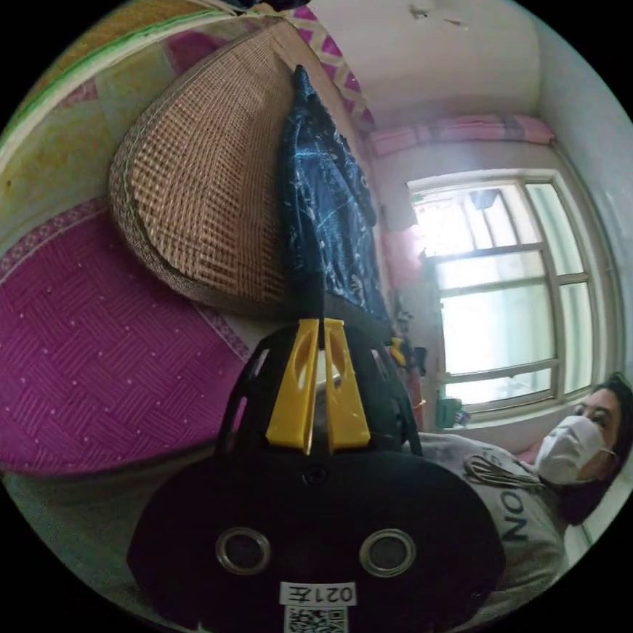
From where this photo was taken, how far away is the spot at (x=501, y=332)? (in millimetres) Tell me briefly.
Looking through the camera, the spot at (x=501, y=332) is about 1181 millimetres away.
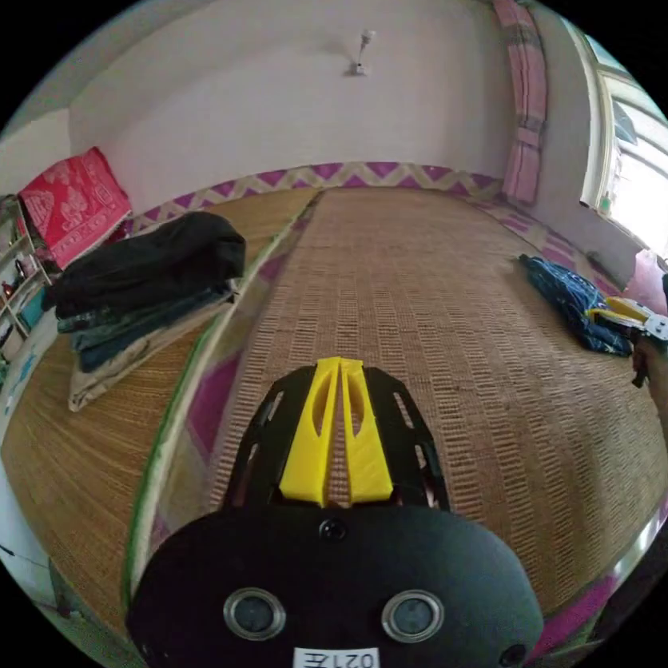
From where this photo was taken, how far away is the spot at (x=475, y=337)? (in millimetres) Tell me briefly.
Looking through the camera, the spot at (x=475, y=337) is about 309 millimetres away.
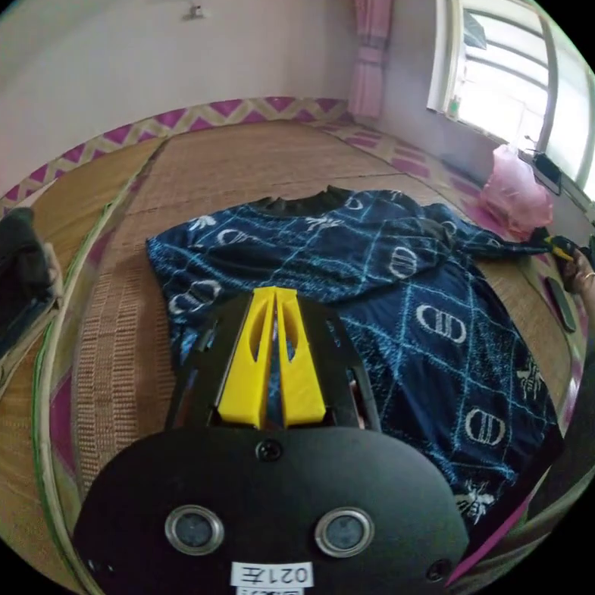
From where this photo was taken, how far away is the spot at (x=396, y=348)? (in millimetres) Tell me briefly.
Looking through the camera, the spot at (x=396, y=348) is about 202 millimetres away.
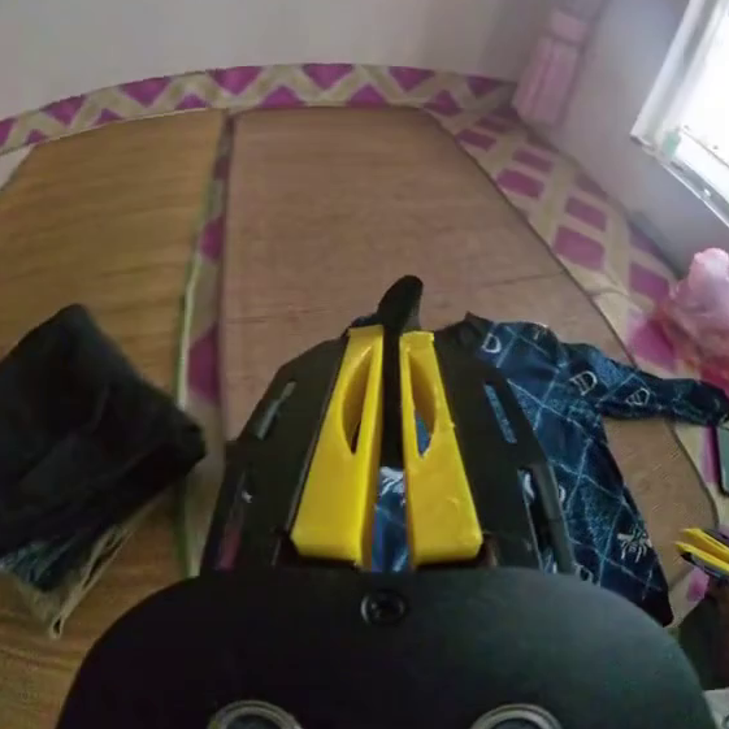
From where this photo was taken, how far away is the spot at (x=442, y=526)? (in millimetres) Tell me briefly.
Looking through the camera, the spot at (x=442, y=526) is about 66 millimetres away.
